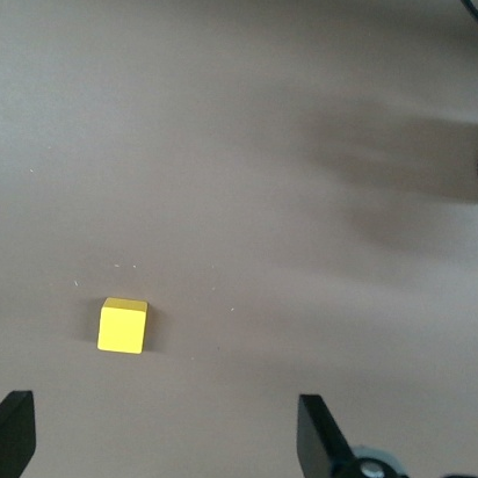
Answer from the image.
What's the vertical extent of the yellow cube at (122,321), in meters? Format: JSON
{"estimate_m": 0.060}
